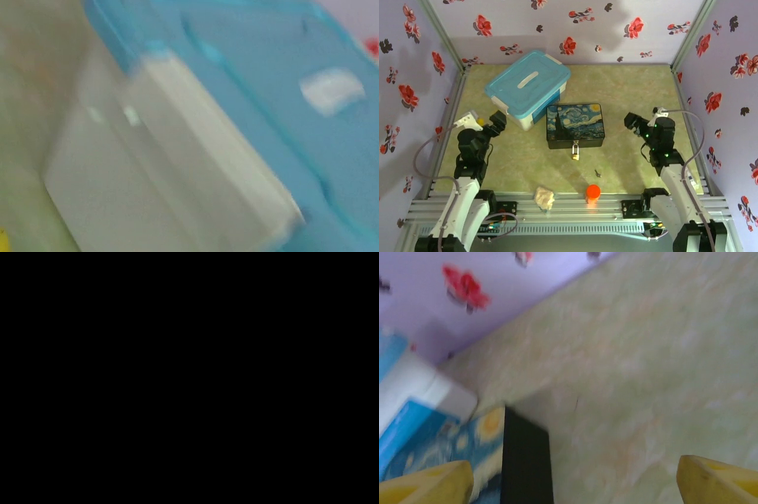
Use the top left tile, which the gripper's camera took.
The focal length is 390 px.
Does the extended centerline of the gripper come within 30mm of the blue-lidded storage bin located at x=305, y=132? Nope
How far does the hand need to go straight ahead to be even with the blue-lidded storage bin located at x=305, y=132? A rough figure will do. Still 4in.
